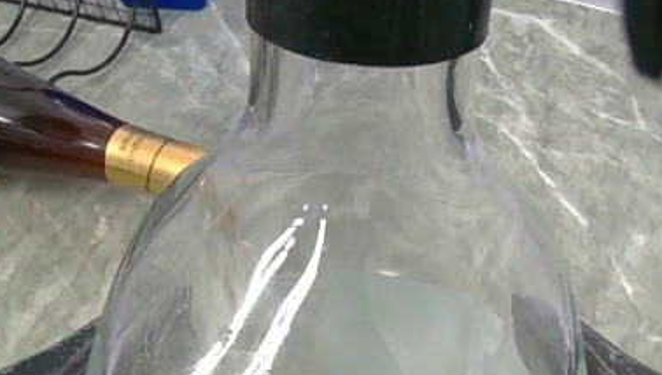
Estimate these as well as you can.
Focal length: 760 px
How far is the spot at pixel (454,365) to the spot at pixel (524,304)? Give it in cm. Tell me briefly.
I get 1.3 cm.
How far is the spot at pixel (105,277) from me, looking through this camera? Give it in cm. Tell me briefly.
Close to 36.3 cm.
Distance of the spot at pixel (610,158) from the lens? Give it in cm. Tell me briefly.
39.7 cm from the camera.
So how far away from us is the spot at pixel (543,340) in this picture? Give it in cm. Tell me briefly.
About 9.4 cm from the camera.
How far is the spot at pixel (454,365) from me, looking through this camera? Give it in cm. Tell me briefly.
The depth is 8.9 cm.
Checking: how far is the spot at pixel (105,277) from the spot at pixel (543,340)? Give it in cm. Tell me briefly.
Somewhere around 30.1 cm.
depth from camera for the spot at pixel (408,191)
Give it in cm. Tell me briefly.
Approximately 9.1 cm.
